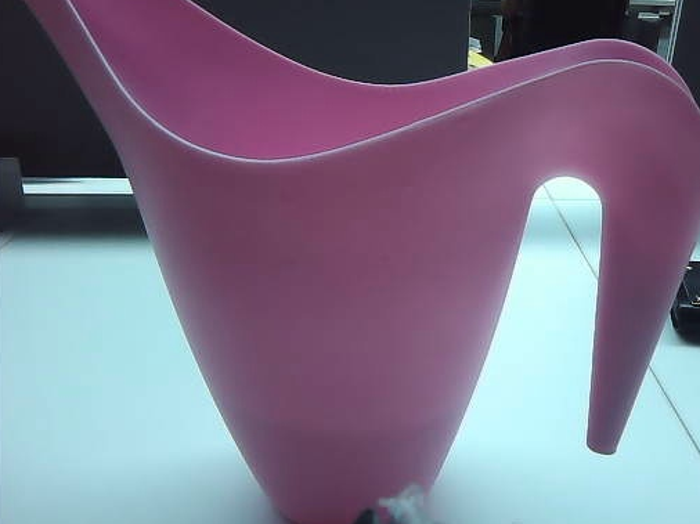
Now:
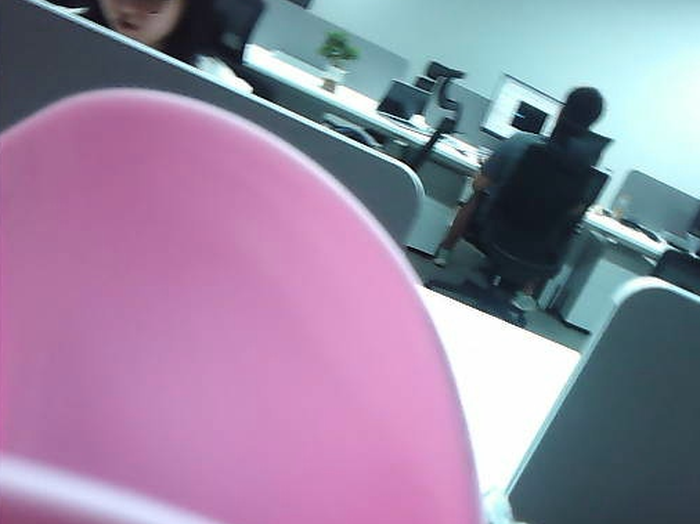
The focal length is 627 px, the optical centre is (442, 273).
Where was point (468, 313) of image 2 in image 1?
hidden
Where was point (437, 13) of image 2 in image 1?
out of view
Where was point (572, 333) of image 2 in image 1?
hidden
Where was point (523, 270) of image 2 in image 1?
hidden
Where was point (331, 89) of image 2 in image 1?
out of view
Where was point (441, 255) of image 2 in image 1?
hidden
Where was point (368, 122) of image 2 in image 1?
out of view
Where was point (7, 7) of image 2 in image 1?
out of view
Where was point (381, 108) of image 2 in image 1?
out of view
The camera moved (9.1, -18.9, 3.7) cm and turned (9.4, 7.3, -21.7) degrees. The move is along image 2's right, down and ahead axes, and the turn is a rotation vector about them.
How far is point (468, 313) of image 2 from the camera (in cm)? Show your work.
Match in image 1: hidden, so can't triangulate
Depth by eye ≈ 130.6 cm
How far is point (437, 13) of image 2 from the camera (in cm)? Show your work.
Match in image 1: out of view, so can't triangulate
Depth by eye ≈ 471.4 cm
